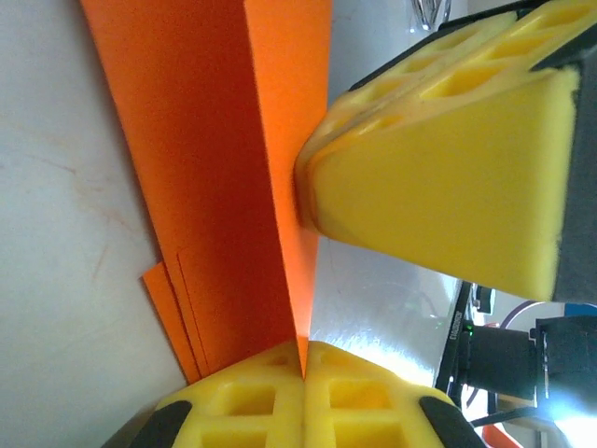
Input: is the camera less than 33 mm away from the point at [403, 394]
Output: No
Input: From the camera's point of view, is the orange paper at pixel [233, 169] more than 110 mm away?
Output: No
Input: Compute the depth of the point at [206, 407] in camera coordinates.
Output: 62 mm
